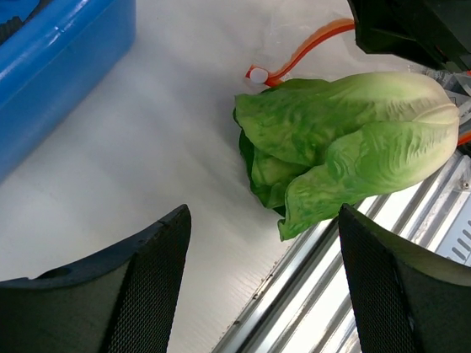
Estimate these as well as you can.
How far apart sideways are the gripper tips and the pale green cabbage at [325, 145], and in what direction? Round it.
Right 4 cm

what's the forward distance to the pale green cabbage at [325, 145] from the fingertips along the approach axis
Round it.
About 5 cm

